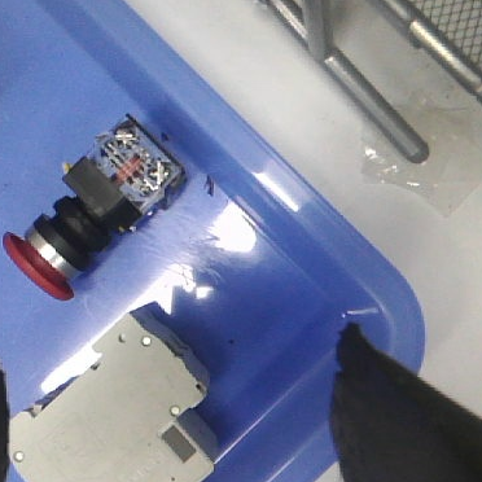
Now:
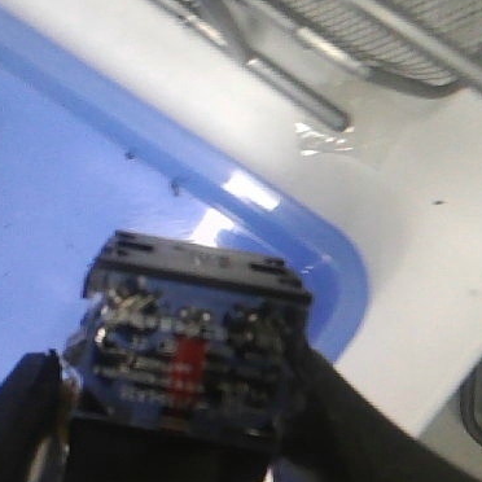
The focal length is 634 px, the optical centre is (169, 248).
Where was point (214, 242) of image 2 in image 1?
[240, 257]
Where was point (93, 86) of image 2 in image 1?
[144, 45]
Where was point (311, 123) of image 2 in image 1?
[381, 147]
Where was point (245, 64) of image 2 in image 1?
[322, 60]
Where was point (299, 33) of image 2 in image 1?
[413, 25]
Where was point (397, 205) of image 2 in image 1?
[460, 261]
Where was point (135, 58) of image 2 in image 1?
[196, 27]
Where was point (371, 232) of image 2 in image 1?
[423, 285]
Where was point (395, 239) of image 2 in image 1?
[449, 299]
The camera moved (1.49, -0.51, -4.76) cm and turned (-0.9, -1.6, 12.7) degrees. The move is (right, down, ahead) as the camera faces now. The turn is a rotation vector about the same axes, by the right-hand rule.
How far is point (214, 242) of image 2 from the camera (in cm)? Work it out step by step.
In image 1: (240, 257)
Lens distortion: small
Without the rotation = (240, 257) rotated by (0.9, 1.6, -12.7) degrees = (257, 229)
Parallax in x = 257 - 214 = 43 px
Pixels from centre = 257 - 169 = 88 px
Depth = (focal length * move right - pixels from centre * move ahead) / parallax = (634 * 1.49 - 88 * (-4.76)) / 43 = (944.66 - (-418.88)) / 43 = 1363.54 / 43 = 31.7 cm
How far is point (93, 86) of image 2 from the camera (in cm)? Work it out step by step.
In image 1: (144, 45)
Lens distortion: small
Without the rotation = (144, 45) rotated by (0.9, 1.6, -12.7) degrees = (116, 43)
Parallax in y = 43 - 86 = -43 px
Pixels from centre = 43 - 248 = -205 px
Depth = (focal length * move down - pixels from centre * move ahead) / parallax = (634 * (-0.51) - (-205) * (-4.76)) / (-43) = (-323.34 - 975.8) / (-43) = -1299.14 / (-43) = 30.2 cm
